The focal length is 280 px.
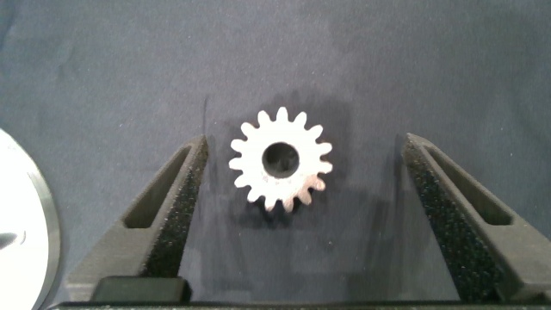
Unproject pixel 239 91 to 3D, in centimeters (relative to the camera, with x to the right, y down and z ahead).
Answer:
(-1.9, -3.1, 13.5)

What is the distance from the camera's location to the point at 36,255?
14.3 centimetres

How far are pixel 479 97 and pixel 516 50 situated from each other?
2.6 centimetres

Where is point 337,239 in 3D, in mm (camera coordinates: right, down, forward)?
(29, 43, 141)

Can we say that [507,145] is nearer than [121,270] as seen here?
No

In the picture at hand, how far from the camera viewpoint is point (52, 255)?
145 millimetres

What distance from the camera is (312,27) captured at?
0.130 meters

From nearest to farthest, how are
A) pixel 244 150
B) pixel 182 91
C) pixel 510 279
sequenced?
pixel 510 279 → pixel 244 150 → pixel 182 91

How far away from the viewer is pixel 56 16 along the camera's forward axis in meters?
0.136

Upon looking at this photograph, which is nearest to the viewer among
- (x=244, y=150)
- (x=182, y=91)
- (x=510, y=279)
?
(x=510, y=279)

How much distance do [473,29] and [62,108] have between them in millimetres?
203

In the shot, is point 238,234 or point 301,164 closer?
point 301,164

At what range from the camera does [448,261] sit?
9.1 centimetres

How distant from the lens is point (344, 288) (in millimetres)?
144

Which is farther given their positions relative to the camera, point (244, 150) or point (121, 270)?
point (244, 150)

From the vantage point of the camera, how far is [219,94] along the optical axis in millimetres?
136

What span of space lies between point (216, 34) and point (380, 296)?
15.5 cm

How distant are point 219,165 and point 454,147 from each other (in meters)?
0.115

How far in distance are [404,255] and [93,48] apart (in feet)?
0.611

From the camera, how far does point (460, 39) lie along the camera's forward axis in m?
0.128

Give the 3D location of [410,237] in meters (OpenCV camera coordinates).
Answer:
(0.066, 0.041, 0.140)

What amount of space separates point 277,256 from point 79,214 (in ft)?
0.349

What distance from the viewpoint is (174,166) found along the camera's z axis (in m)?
0.102
